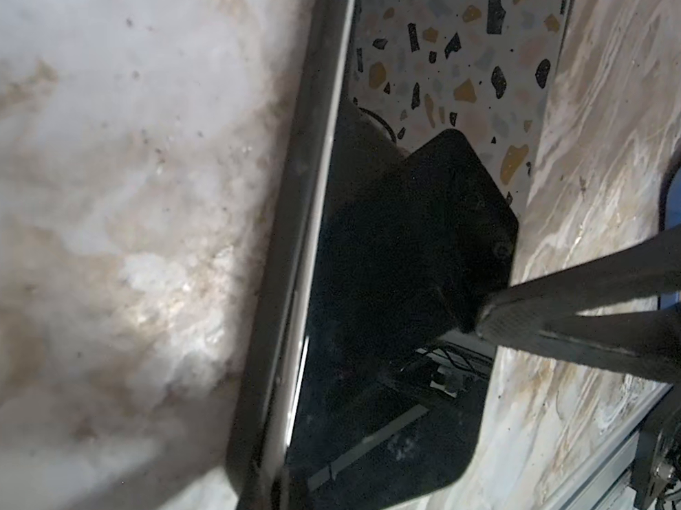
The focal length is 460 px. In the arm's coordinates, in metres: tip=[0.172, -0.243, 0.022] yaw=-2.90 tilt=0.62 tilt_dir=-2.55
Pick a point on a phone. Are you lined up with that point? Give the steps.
Phone: at (436, 55)
Going straight down, the gripper lands at: (237, 461)
Error right in the picture ≈ 0.051 m
Error up in the picture ≈ 0.084 m
Picture right, in the arm's axes = (cos(yaw), sin(yaw)) = (cos(-2.90), sin(-2.90)) = (-0.971, -0.239)
Picture up, in the arm's axes = (-sin(yaw), cos(yaw)) = (0.239, -0.971)
Move = error right · picture right + error up · picture up = 0.051 · (-0.971, -0.239) + 0.084 · (0.239, -0.971) = (-0.029, -0.094) m
Goal = tip + move = (0.172, -0.243) + (-0.029, -0.094) = (0.143, -0.337) m
Distance to move = √((-0.029)² + (-0.094)²) = 0.098 m
Lined up (within 0.02 m)? 0.098 ≥ 0.02, so no
